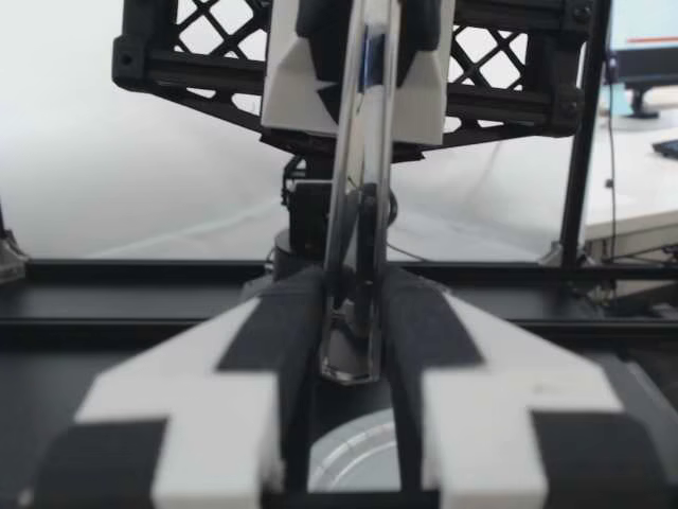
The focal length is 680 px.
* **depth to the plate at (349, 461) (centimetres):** 52.8
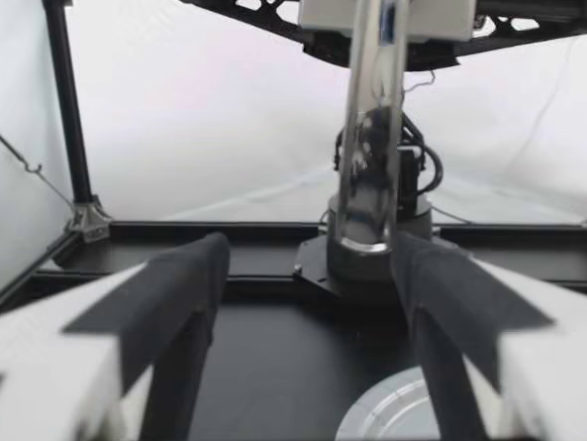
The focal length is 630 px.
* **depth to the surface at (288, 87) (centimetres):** 95.0
